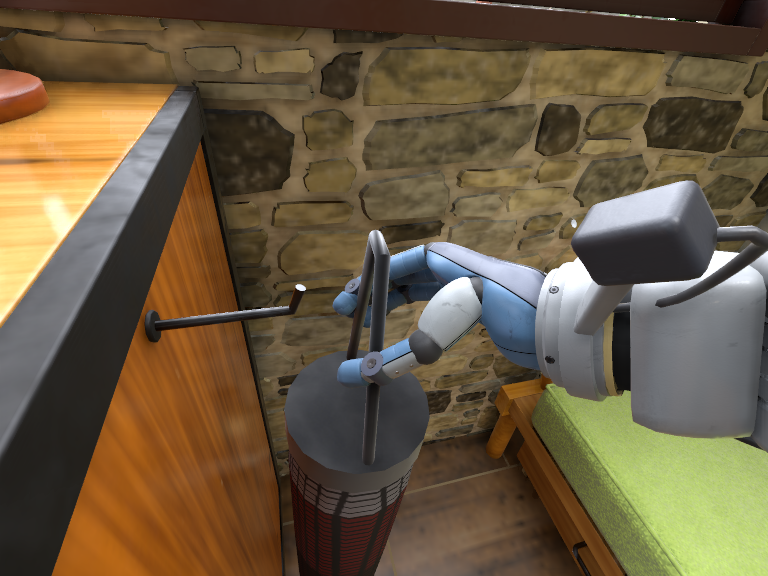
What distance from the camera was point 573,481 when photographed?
2.293ft

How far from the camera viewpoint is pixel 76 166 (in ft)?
0.722

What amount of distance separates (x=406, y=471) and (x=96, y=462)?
0.186 metres

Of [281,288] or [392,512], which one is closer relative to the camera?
[392,512]

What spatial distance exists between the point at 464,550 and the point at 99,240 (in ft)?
3.308

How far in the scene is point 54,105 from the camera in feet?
1.024

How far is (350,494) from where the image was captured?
0.255 m

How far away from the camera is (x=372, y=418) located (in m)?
0.225

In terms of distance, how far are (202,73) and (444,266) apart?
0.383 meters

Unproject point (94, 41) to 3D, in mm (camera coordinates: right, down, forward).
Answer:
(-288, -245, 373)

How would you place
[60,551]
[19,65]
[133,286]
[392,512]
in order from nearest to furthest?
[60,551] < [133,286] < [392,512] < [19,65]

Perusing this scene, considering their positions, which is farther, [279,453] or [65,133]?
[279,453]

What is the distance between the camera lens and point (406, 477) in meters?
0.285

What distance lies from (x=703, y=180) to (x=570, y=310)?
810 millimetres

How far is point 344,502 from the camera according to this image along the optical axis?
0.859ft

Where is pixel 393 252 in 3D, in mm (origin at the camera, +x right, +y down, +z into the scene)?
(16, -59, 626)

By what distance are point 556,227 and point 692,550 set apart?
526mm

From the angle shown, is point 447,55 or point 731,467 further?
point 731,467

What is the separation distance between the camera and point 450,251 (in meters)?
0.214

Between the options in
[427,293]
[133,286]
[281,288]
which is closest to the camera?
[133,286]

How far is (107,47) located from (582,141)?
630 millimetres

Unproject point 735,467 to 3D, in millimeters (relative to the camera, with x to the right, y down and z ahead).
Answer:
(600, 307, 641)

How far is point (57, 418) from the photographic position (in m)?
0.113
